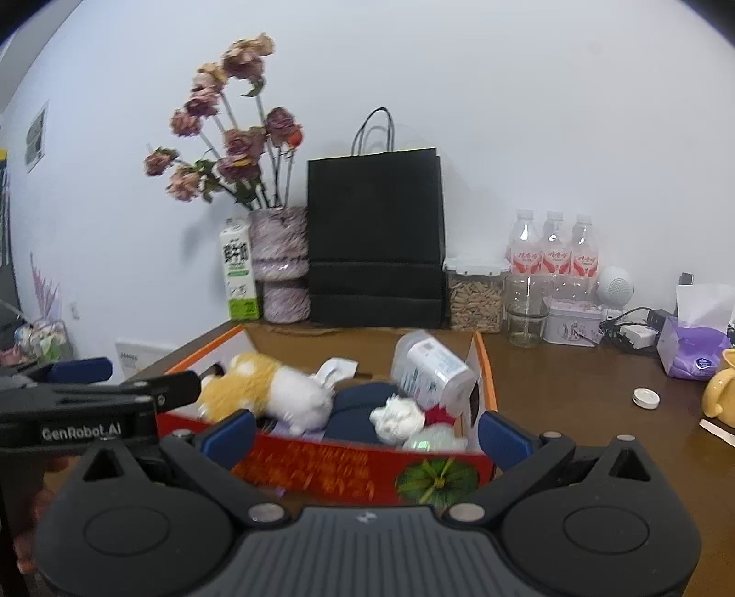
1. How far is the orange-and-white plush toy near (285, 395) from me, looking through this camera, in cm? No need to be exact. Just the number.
33
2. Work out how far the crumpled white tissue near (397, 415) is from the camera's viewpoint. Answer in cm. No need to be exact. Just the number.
26
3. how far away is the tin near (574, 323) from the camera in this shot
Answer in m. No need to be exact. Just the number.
0.51
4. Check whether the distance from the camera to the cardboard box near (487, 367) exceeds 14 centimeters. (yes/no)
Yes
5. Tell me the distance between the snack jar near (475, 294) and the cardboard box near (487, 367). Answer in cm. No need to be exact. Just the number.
29
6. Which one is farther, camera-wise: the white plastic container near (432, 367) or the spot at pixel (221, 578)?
white plastic container near (432, 367)
